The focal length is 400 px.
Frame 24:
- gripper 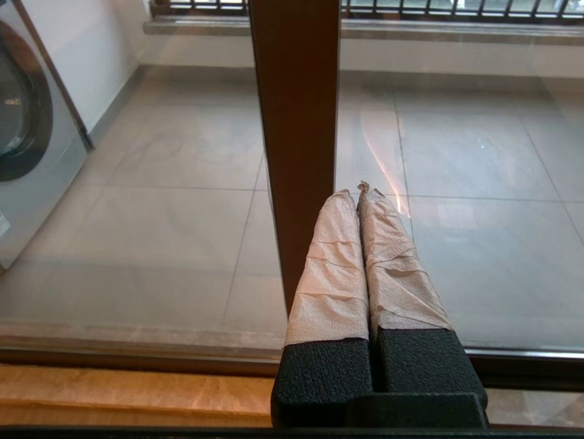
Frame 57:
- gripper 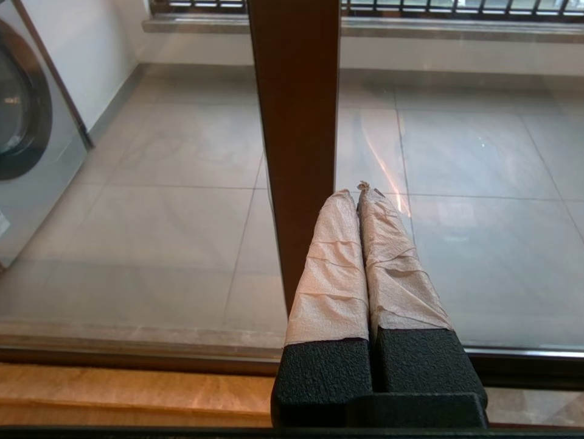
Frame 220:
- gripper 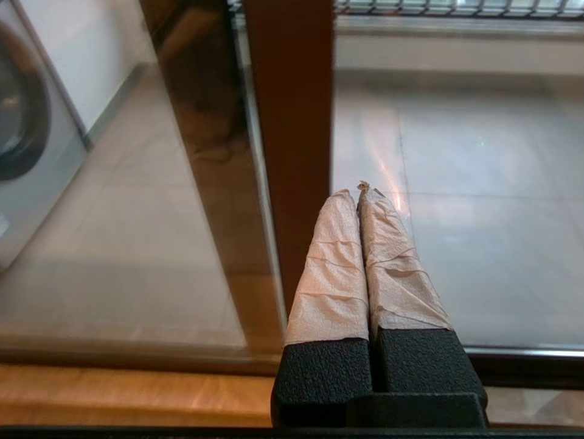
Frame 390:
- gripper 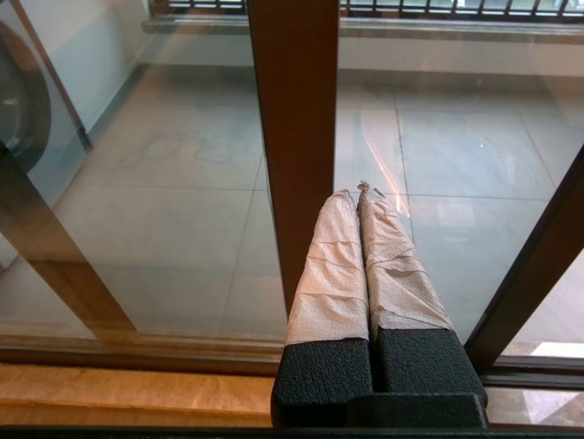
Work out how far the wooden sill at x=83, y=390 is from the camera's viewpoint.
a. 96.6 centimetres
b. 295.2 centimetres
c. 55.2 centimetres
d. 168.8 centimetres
a.
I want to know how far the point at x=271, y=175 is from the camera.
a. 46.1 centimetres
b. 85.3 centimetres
a.
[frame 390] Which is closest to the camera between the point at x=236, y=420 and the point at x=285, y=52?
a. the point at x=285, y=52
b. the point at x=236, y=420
a.
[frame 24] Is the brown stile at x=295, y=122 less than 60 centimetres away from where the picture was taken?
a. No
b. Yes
b.
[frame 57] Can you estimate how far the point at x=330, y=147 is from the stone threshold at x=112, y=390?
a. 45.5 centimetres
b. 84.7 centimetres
b.
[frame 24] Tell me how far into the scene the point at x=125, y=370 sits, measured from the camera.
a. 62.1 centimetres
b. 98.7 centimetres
b.
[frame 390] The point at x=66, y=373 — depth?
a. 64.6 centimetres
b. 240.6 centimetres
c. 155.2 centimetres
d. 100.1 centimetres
d.
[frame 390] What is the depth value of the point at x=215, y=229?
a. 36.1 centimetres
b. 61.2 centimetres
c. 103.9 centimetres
b.
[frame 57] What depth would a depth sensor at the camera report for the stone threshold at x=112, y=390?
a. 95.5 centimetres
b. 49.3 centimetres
a.
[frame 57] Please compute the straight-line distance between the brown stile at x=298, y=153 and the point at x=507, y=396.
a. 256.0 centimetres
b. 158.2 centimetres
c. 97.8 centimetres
c.
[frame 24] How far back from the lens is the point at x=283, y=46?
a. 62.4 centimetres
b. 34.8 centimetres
b.
